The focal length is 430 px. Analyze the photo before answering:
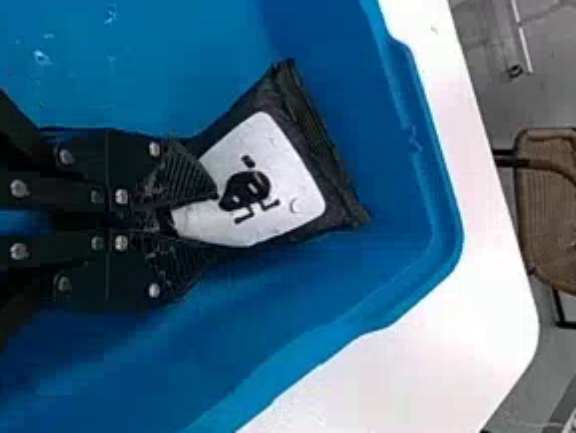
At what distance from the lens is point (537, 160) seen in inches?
37.85

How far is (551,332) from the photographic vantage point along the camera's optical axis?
1.775 meters

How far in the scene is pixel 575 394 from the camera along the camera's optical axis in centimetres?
183.9

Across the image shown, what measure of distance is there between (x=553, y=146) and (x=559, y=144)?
0.116ft

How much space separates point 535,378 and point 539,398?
0.295 feet

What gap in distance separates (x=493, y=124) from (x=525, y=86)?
36.1 centimetres

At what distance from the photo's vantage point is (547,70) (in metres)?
1.961

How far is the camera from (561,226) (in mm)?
1063

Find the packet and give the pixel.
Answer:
[297, 184]

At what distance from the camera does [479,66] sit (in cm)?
164.4

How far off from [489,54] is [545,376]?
1379 millimetres

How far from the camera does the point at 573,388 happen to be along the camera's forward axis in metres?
1.837

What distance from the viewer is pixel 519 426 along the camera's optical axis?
1.582 metres

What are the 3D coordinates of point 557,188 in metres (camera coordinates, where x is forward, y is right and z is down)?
(1.051, 0.703, -0.073)

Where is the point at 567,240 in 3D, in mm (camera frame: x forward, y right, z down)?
(1081, 752, 65)
